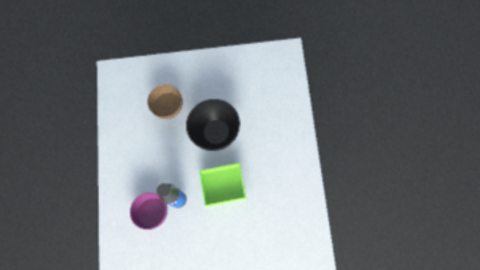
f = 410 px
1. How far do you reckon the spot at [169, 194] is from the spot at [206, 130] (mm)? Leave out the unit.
238
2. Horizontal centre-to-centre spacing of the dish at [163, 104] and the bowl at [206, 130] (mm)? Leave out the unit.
149
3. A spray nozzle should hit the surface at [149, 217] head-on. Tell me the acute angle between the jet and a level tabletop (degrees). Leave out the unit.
89
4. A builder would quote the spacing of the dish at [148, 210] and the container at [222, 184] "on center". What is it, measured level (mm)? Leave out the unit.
186
